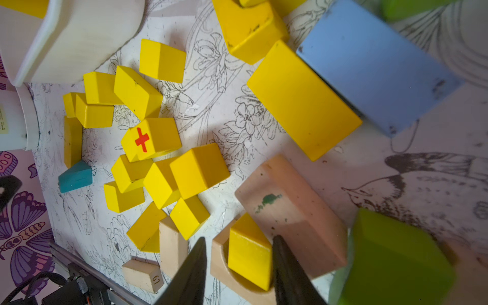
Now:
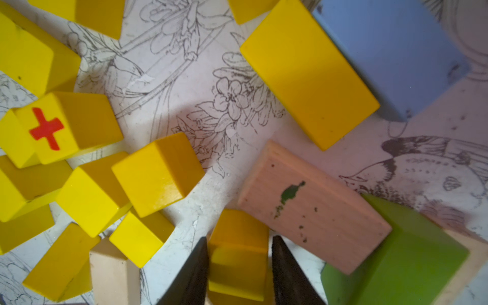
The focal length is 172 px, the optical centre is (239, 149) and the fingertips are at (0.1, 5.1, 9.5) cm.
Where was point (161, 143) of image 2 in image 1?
[195, 150]
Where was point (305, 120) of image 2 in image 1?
[294, 135]
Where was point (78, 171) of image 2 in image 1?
[154, 165]
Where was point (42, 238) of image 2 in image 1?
[138, 209]
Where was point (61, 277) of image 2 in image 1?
[144, 235]
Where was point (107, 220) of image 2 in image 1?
[165, 199]
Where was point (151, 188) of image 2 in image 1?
[188, 180]
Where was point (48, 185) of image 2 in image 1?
[141, 173]
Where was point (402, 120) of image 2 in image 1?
[388, 136]
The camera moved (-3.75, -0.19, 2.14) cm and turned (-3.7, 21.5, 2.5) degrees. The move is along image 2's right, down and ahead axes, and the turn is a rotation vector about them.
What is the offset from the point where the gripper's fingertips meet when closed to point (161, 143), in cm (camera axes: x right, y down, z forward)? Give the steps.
Same point in image 1: (195, 150)
Lens distortion: small
Corrected for the turn = (195, 150) rotated by (3.7, -21.5, -2.5) degrees = (114, 142)
Shift in x = 114 - 161 = -47 px
Pixels from centre = 114 - 239 = -125 px
Depth = (focal length * move right - pixels from centre * move ahead) / shift = (172 * (-3.75) - (-125) * 2.14) / (-47) = (-645 - (-267.5)) / (-47) = -377.5 / (-47) = 8.0 cm
Right of the camera = (x - centre x) * depth / focal length = (161 - 239) * 8.0 / 172 = -3.6 cm
Down from the camera = (y - centre y) * depth / focal length = (143 - 149) * 8.0 / 172 = -0.3 cm
Offset = (right, down, depth) - fingertips = (-3.6, -0.3, 8.0) - (0.1, 5.1, 9.5) = (-3.7, -5.4, -1.5) cm
Would the fingertips close on that exact spot? no
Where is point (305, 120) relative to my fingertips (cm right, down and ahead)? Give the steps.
Same point in image 1: (294, 135)
Lens distortion: small
Corrected for the turn = (294, 135) rotated by (3.7, -21.5, -2.5) degrees = (227, 124)
Shift in x = 227 - 305 = -78 px
Pixels from centre = 227 - 239 = -12 px
Depth = (focal length * move right - pixels from centre * move ahead) / shift = (172 * (-3.75) - (-12) * 2.14) / (-78) = (-645 - (-25.68)) / (-78) = -619.32 / (-78) = 7.9 cm
Right of the camera = (x - centre x) * depth / focal length = (305 - 239) * 7.9 / 172 = 3.0 cm
Down from the camera = (y - centre y) * depth / focal length = (120 - 149) * 7.9 / 172 = -1.3 cm
Offset = (right, down, depth) - fingertips = (3.0, -1.3, 7.9) - (0.1, 5.1, 9.5) = (2.9, -6.4, -1.6) cm
Would the fingertips close on that exact spot? no
